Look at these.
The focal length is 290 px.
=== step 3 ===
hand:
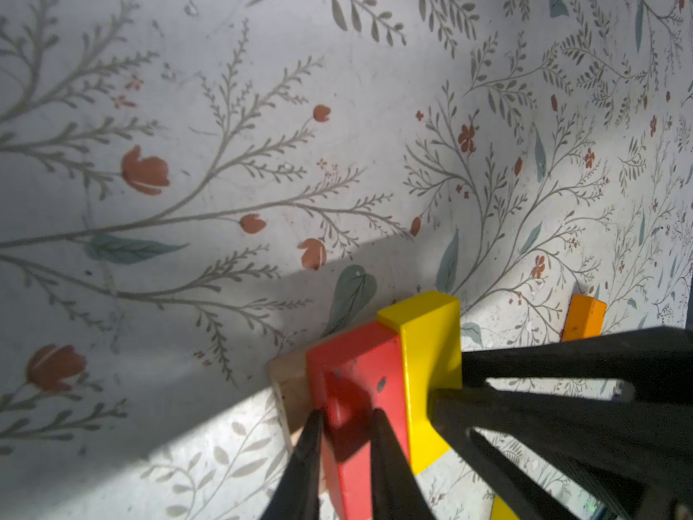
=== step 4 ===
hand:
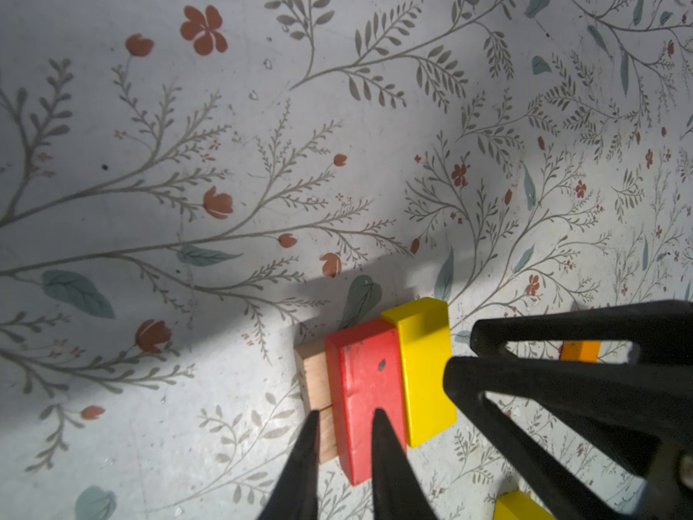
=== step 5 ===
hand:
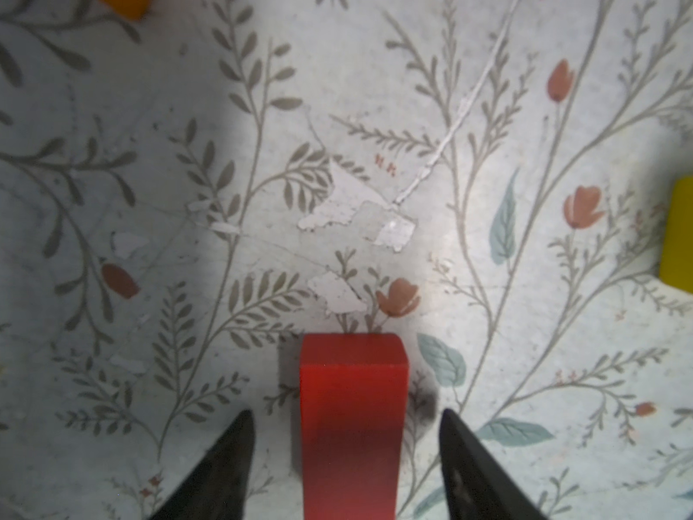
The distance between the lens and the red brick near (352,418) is 8.1 cm.
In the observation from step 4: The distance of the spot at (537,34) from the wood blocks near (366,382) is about 23.9 cm.
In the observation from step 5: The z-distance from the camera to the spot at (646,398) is 10.4 cm.
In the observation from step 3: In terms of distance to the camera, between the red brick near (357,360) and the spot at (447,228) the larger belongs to the spot at (447,228).
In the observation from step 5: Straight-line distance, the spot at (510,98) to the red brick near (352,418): 8.9 cm.
